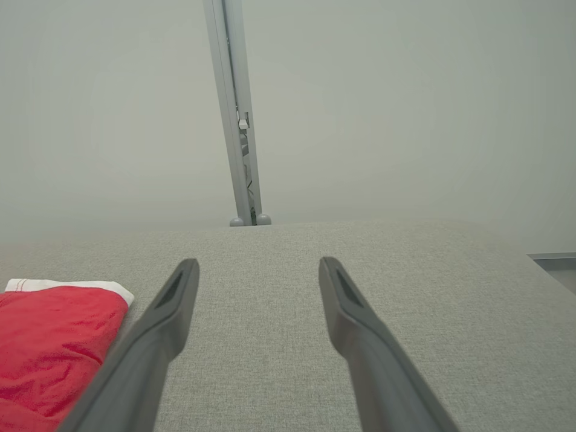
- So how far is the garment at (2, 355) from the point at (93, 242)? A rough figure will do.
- ~30 centimeters
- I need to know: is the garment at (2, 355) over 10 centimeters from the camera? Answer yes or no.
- Yes.
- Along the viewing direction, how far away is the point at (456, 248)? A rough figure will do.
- Roughly 42 centimeters from the viewpoint.
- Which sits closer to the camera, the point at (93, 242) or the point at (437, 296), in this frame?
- Going with the point at (437, 296).
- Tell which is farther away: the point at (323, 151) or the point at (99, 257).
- The point at (323, 151) is more distant.
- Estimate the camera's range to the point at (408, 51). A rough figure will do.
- Looks like 66 centimeters.
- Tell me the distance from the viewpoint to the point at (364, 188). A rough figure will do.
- Close to 79 centimeters.
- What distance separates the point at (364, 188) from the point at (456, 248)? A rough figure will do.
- I'd say 39 centimeters.
